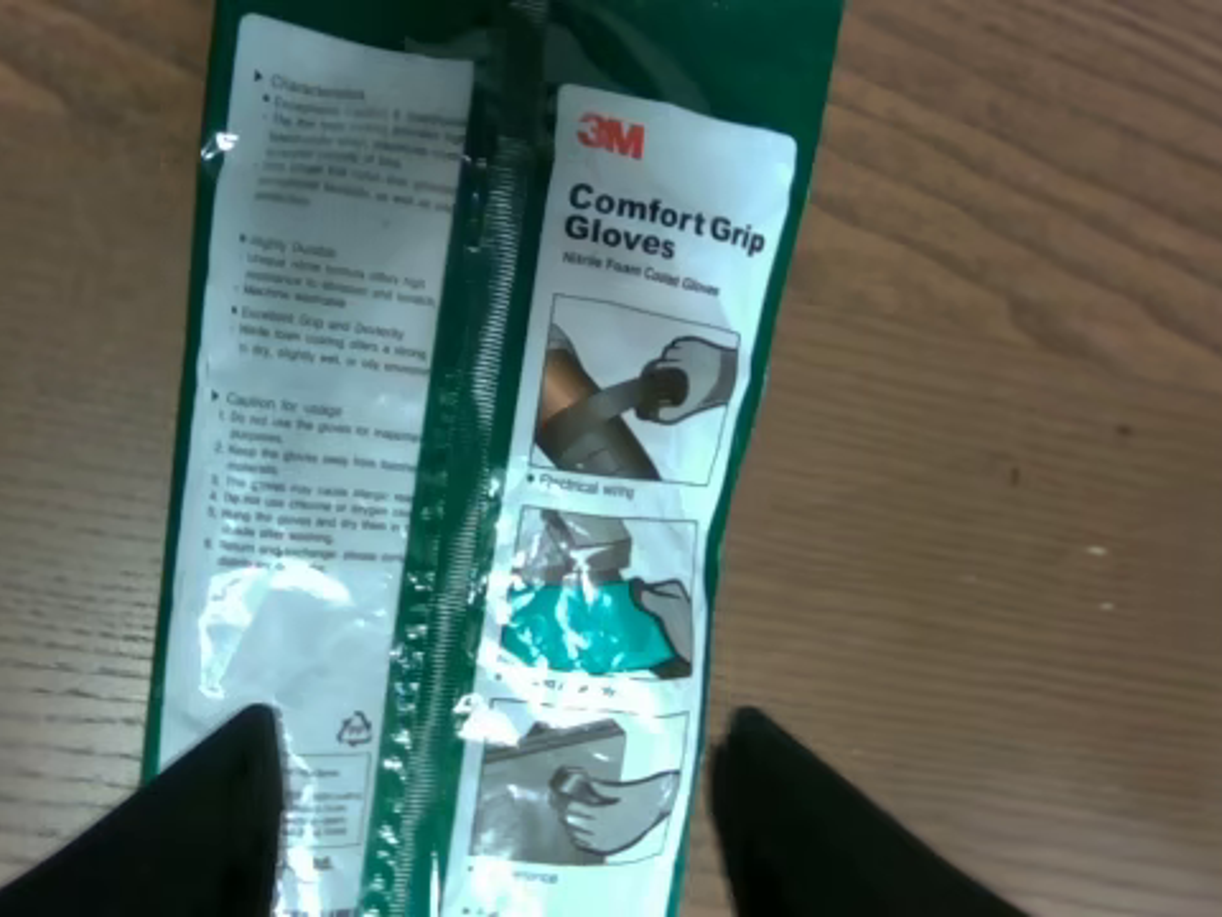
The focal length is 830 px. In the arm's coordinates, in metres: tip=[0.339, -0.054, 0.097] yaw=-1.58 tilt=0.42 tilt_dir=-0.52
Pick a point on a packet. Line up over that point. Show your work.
Packet: at (505, 169)
Spot straight below the gripper: (395, 570)
Gap right in the image ≈ 0.023 m
Gap up in the image ≈ 0.089 m
Image right, in the arm's axes = (cos(yaw), sin(yaw)) = (cos(-1.58), sin(-1.58)) = (-0.009, -1.000)
Image up, in the arm's axes = (-sin(yaw), cos(yaw)) = (1.000, -0.009)
Move = gap right · image right + gap up · image up = 0.023 · (-0.009, -1.000) + 0.089 · (1.000, -0.009) = (0.089, -0.024) m
Target = tip + move = (0.339, -0.054) + (0.089, -0.024) = (0.428, -0.078) m
Length of the move = √(0.089² + (-0.024)²) = 0.092 m
Already lined up (within 0.02 m)? 0.092 ≥ 0.02, so no
